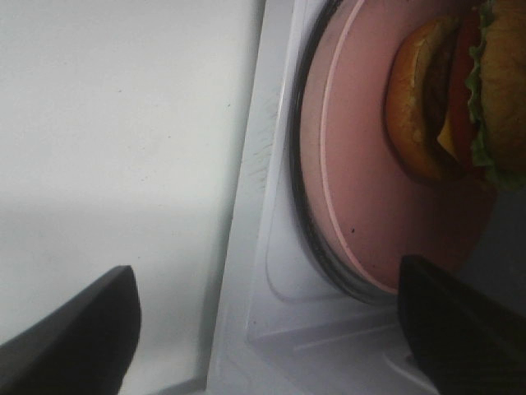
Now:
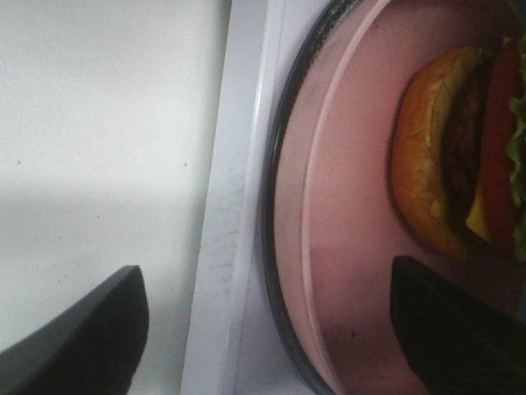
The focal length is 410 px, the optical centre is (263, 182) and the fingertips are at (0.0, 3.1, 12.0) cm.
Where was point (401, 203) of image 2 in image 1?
[392, 133]
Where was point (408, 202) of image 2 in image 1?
[397, 130]
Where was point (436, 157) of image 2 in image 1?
[418, 95]
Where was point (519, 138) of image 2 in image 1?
[475, 74]
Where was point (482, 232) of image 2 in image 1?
[449, 148]
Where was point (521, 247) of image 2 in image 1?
[475, 154]
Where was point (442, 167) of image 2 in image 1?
[422, 102]
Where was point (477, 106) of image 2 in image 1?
[448, 56]
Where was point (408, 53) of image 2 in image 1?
[402, 20]
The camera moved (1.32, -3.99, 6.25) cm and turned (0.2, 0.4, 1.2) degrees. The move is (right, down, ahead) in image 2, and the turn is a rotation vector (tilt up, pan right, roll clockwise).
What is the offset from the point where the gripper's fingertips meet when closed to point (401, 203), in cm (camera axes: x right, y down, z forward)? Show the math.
In image 1: (392, 133)
Lens distortion: small
Without the rotation = (392, 133) rotated by (-0.2, -0.4, -1.2) degrees = (388, 132)
Disparity in y = 132 - 203 = -71 px
Pixels from centre = 132 - 182 = -50 px
Depth = (focal length · move down - pixels from centre · move ahead) / disparity = (410 · (-3.99) - (-50) · 6.25) / (-71) = (-1635.9 - (-312.5)) / (-71) = -1323.4 / (-71) = 18.6 cm
Right of the camera = (x - centre x) · depth / focal length = (401 - 263) · 18.6 / 410 = 6.3 cm
Down from the camera = (y - centre y) · depth / focal length = (203 - 182) · 18.6 / 410 = 1.0 cm
From the fingertips = (right, down, depth) - fingertips = (6.3, 1.0, 18.6) - (0.0, 3.1, 12.0) = (6.3, -2.1, 6.6) cm
Between the fingers? no
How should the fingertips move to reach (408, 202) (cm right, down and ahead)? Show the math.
In image 1: (397, 130)
Lens distortion: small
Without the rotation = (397, 130) rotated by (-0.2, -0.4, -1.2) degrees = (393, 129)
Disparity in y = 129 - 202 = -73 px
Pixels from centre = 129 - 182 = -53 px
Depth = (focal length · move down - pixels from centre · move ahead) / disparity = (410 · (-3.99) - (-53) · 6.25) / (-73) = (-1635.9 - (-331.25)) / (-73) = -1304.65 / (-73) = 17.9 cm
Right of the camera = (x - centre x) · depth / focal length = (408 - 263) · 17.9 / 410 = 6.3 cm
Down from the camera = (y - centre y) · depth / focal length = (202 - 182) · 17.9 / 410 = 0.9 cm
From the fingertips = (right, down, depth) - fingertips = (6.3, 0.9, 17.9) - (0.0, 3.1, 12.0) = (6.3, -2.2, 5.9) cm
Between the fingers? no
